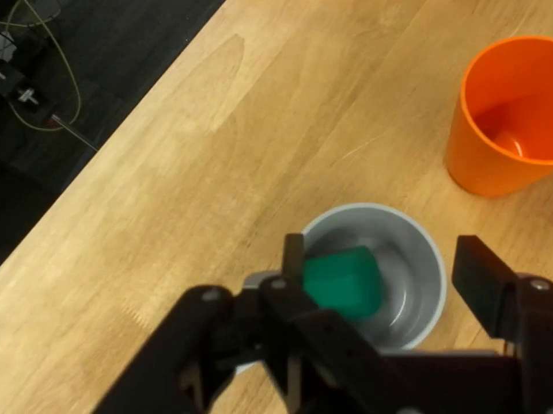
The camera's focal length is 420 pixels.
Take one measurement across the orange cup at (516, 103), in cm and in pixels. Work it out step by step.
Real size ≈ 7.8 cm
Endpoints: (488, 46), (551, 173)
Size in the image = √((551 - 488)² + (173 - 46)²) = 142 px
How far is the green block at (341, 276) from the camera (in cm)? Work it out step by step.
Real size ≈ 4.0 cm
Endpoints: (335, 253), (352, 320)
Size in the image = √((352 - 335)² + (320 - 253)²) = 69 px
Distance from the camera = focal length · real size / size in the image = 420 · 4.0 / 69 = 24.3 cm
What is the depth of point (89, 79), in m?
1.258
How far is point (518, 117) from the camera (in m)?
0.288
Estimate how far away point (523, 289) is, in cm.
12.0
